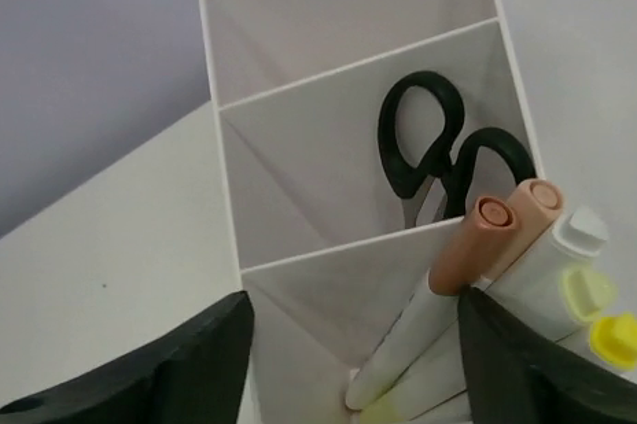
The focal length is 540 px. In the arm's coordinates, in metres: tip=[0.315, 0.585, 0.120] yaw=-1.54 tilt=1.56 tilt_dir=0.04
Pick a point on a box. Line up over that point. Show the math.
Box: pixel (343, 3)
Spot straight below the gripper: (388, 353)
Error right in the image: about 0.004 m
Error up in the image: about 0.106 m
Image right, in the arm's axes = (cos(yaw), sin(yaw)) = (cos(-1.54), sin(-1.54)) = (0.031, -1.000)
Image up, in the arm's axes = (-sin(yaw), cos(yaw)) = (1.000, 0.031)
Move = error right * image right + error up * image up = 0.004 * (0.031, -1.000) + 0.106 * (1.000, 0.031) = (0.106, -0.001) m
Target = tip + move = (0.315, 0.585) + (0.106, -0.001) = (0.421, 0.584) m
Distance to move = sqrt(0.106^2 + (-0.001)^2) = 0.106 m
Lined up already (within 0.02 m)? 0.106 >= 0.02, so no
